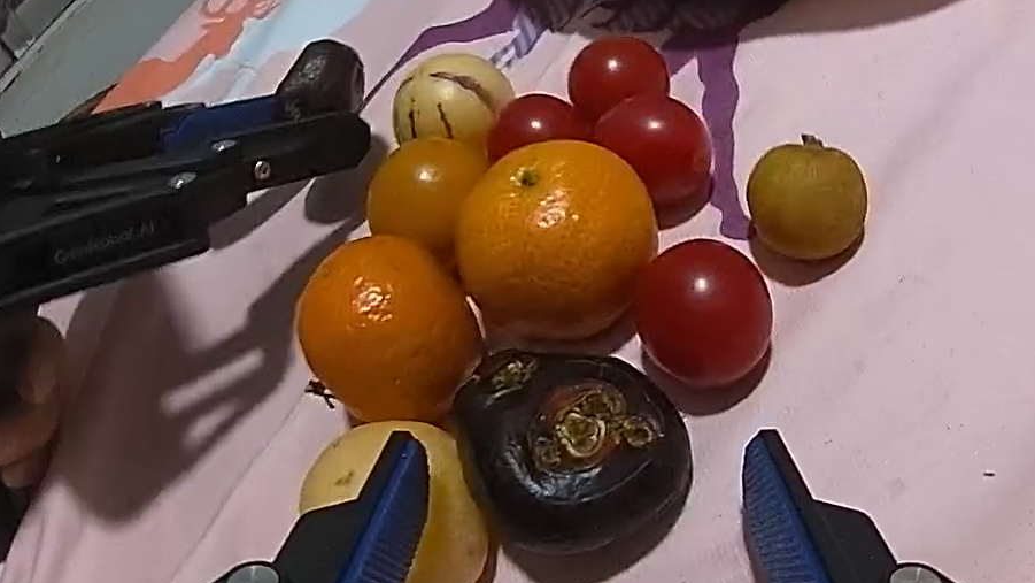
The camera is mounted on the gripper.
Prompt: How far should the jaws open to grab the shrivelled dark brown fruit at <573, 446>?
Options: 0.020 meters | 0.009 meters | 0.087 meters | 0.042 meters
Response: 0.042 meters

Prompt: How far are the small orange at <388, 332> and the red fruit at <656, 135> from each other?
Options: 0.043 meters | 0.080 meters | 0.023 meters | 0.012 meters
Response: 0.080 meters

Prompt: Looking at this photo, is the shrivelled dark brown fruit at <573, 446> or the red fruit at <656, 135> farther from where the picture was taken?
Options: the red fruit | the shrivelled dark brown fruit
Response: the red fruit

